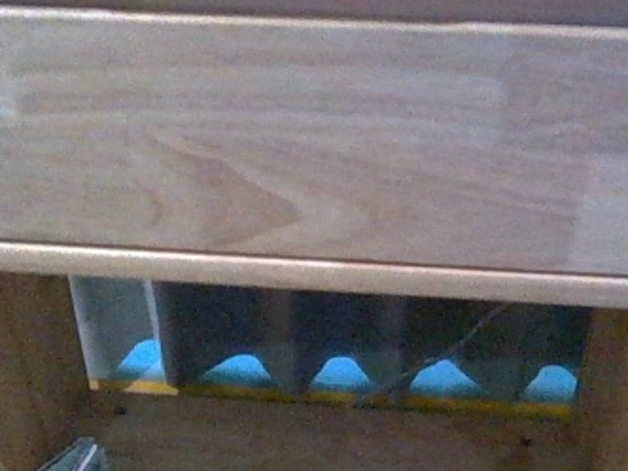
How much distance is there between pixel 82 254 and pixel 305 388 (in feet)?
1.573

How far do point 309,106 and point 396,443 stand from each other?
1.728ft

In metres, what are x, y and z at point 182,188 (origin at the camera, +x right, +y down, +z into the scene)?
(-0.072, -0.025, 0.426)

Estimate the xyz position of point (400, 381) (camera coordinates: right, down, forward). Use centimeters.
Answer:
(10.1, 17.0, 86.9)

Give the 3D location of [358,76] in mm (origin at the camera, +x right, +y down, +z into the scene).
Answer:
(22, -78, 384)

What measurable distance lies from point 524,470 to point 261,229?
49.7cm

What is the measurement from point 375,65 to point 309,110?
4.1 centimetres

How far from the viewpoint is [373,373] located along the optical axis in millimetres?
873

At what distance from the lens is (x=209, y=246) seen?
0.440 meters

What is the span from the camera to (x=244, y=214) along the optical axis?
428 mm

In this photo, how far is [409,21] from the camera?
371mm

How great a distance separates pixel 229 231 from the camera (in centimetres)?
43.4

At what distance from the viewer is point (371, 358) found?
0.862 metres

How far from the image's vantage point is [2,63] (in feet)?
1.328

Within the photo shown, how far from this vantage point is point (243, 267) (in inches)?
17.39

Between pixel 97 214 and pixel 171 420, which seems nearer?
pixel 97 214

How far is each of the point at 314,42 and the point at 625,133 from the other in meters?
0.161

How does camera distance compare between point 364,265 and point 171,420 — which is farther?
point 171,420

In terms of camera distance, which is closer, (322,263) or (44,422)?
(322,263)

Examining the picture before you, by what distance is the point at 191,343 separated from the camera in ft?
2.838

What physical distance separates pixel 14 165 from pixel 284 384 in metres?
0.513
